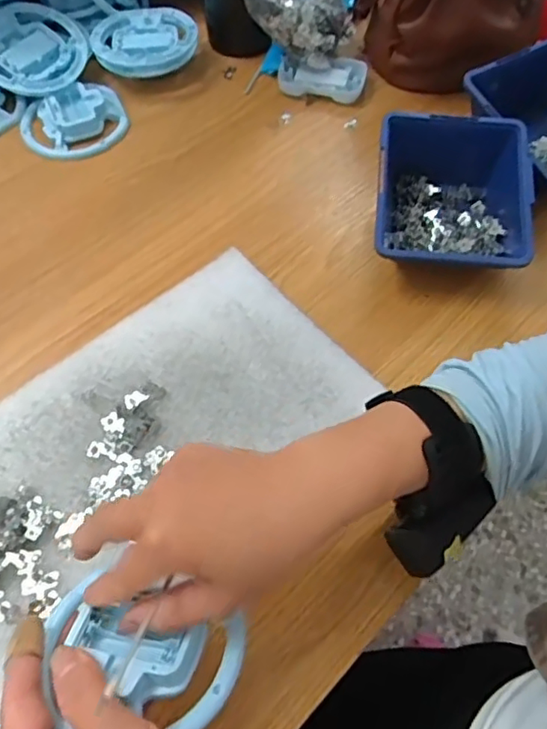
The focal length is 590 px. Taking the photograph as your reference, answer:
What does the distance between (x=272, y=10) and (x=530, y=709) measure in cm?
60.8

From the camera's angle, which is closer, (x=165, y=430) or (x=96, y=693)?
(x=96, y=693)

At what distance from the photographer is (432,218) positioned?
0.50 meters

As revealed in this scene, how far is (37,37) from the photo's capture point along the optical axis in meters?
0.59

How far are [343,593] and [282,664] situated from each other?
0.177 ft

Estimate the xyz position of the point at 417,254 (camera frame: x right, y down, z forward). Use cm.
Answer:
(11.0, -8.4, 44.0)

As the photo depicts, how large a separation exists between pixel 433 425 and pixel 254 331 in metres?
0.18

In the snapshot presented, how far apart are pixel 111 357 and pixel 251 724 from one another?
0.26 m

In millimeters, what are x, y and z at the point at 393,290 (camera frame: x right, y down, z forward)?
(100, -62, 482)

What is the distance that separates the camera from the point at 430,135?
1.607 feet

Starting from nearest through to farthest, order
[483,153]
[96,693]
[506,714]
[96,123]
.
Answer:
[96,693]
[506,714]
[483,153]
[96,123]

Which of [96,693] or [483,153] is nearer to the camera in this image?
[96,693]

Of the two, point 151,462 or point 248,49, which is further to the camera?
point 248,49

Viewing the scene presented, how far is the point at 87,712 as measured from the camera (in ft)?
0.88

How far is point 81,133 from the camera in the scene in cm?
56.8

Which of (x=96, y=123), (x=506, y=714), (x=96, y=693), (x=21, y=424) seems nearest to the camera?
(x=96, y=693)

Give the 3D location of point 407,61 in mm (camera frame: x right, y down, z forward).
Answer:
(132, -299, 557)

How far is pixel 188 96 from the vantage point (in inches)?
23.78

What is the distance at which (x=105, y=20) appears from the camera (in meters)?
0.59

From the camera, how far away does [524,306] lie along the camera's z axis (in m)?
0.46

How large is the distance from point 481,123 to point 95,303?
13.95 inches

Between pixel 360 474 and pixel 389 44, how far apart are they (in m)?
0.45

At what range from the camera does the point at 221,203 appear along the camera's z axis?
1.765 ft
